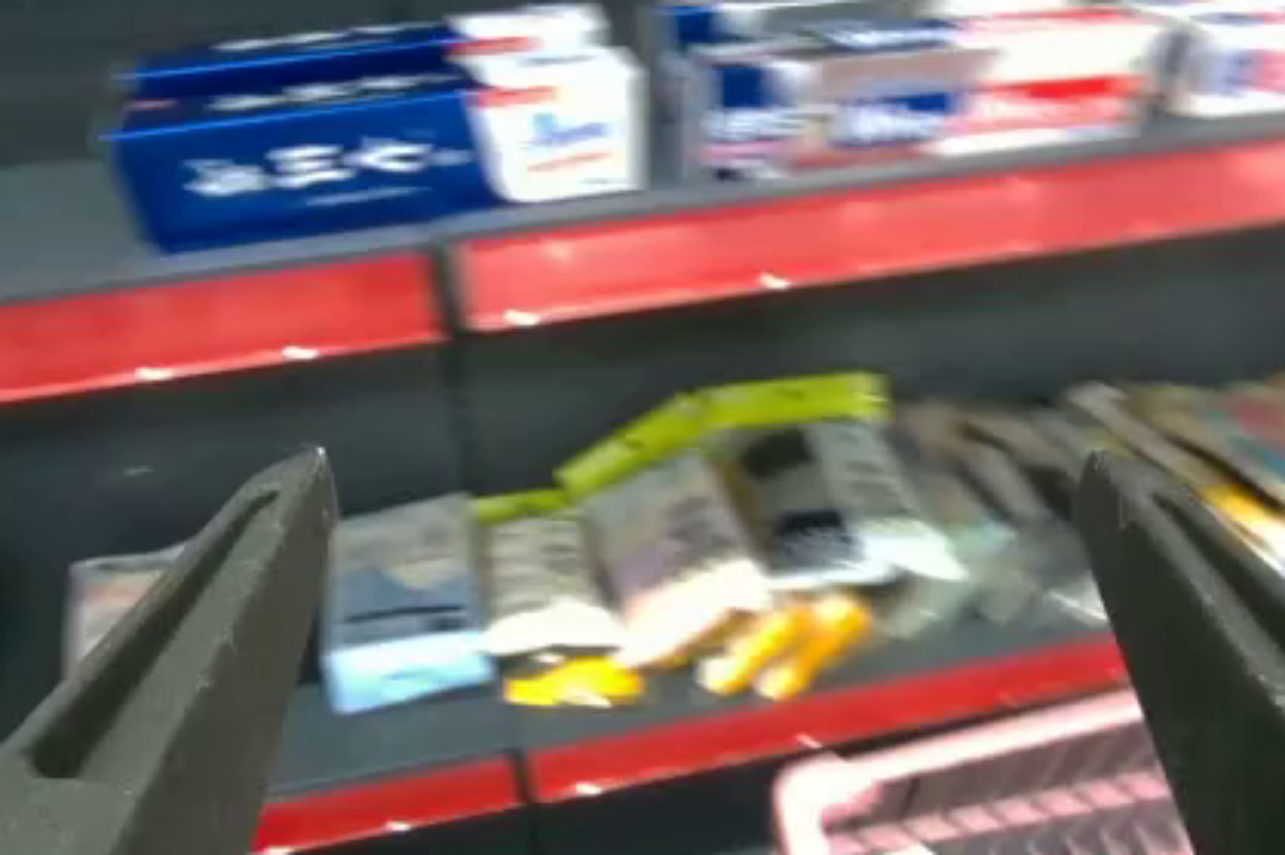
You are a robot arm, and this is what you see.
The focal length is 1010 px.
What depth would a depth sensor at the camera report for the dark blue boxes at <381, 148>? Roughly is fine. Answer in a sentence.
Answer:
That's 44 centimetres.
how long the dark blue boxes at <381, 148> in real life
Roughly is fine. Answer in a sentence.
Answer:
My estimate is 23 centimetres.
